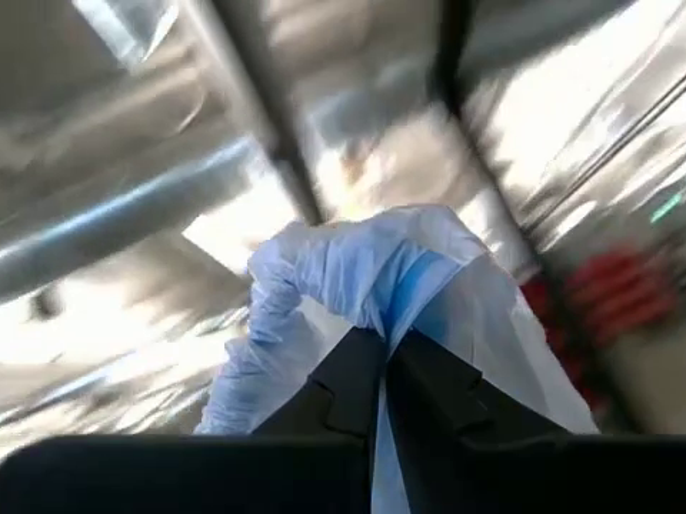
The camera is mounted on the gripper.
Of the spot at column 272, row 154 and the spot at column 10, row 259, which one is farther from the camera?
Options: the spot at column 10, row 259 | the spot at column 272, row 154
the spot at column 10, row 259
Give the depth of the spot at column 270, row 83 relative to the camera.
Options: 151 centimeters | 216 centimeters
151 centimeters
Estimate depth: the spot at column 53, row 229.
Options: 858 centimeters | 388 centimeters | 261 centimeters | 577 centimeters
261 centimeters
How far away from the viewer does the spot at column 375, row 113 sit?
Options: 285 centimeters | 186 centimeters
285 centimeters
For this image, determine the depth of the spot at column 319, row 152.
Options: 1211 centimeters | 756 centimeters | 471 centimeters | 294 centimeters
294 centimeters
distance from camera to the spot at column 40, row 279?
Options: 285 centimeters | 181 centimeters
285 centimeters
